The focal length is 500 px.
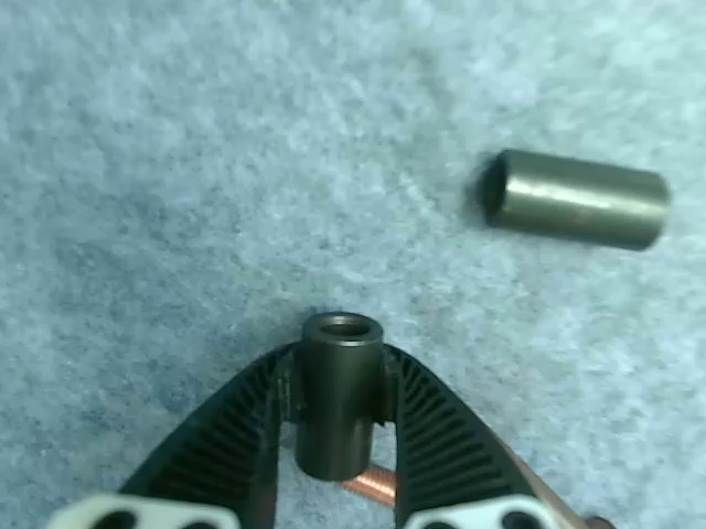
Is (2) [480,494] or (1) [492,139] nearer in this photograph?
(2) [480,494]

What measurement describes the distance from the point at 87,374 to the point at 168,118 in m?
0.074

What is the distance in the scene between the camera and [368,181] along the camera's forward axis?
11.6 centimetres

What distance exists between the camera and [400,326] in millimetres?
129

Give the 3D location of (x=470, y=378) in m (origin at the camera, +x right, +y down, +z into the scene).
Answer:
(0.028, 0.031, 0.134)

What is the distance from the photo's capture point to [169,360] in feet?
0.439

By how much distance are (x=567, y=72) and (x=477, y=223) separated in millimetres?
38

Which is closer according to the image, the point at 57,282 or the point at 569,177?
the point at 569,177

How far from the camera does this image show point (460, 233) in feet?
0.394

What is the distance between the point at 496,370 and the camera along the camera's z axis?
13.3cm

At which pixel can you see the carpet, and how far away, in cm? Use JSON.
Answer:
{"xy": [166, 165], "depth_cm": 11.5}

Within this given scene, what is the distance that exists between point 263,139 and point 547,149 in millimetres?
65

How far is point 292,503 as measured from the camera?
5.99 inches

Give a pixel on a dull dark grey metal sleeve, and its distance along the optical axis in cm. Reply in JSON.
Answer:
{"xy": [337, 397], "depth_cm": 10.7}

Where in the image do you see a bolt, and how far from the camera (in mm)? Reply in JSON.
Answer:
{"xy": [371, 483], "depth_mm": 140}

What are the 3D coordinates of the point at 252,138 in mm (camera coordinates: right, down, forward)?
(-26, -29, 113)

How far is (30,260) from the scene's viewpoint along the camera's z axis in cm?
12.4

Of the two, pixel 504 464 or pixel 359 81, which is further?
pixel 359 81

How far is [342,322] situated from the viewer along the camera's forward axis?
118 mm
